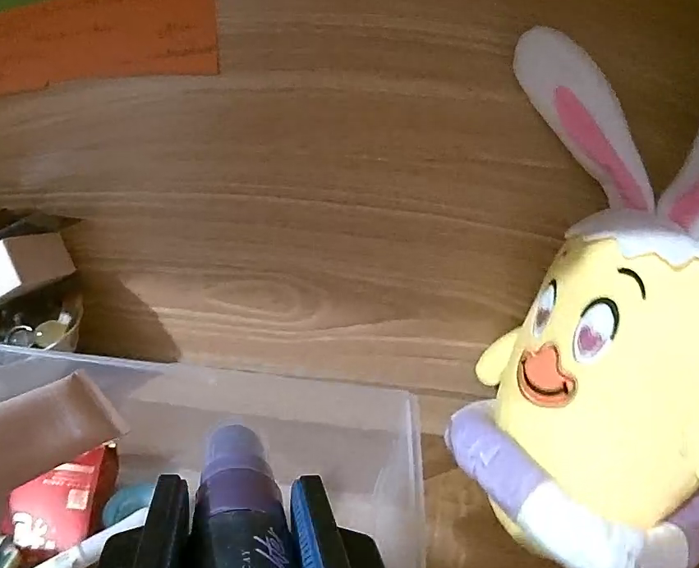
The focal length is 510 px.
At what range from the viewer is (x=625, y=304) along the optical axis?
19.7cm

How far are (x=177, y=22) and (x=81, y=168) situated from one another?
0.121 m

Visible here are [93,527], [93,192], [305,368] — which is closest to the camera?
[93,527]

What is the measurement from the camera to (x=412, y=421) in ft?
0.746

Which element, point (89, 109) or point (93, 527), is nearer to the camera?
point (93, 527)

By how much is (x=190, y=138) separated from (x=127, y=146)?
0.044 m

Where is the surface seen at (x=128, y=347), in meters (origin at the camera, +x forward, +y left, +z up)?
(0.363, 0.169, -0.047)

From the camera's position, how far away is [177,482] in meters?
0.102

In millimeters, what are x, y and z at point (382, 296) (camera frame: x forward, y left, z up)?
(336, -22, -8)

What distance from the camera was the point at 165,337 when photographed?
35.8cm

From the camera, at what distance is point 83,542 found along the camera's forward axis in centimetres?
18.4

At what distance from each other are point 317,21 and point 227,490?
0.252m

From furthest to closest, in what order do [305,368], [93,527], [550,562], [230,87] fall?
[305,368], [230,87], [550,562], [93,527]

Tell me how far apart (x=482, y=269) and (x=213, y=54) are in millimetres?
209

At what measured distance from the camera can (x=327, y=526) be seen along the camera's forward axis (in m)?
0.092

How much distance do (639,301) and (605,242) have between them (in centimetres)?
3.5

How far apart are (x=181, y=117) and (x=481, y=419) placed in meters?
0.242

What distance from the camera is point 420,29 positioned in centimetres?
26.1

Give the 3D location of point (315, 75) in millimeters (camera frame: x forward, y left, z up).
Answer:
(276, 15, 120)

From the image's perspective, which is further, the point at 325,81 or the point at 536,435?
the point at 325,81

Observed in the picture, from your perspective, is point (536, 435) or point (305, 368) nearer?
point (536, 435)

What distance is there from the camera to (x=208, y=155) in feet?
0.989

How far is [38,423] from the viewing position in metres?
0.145
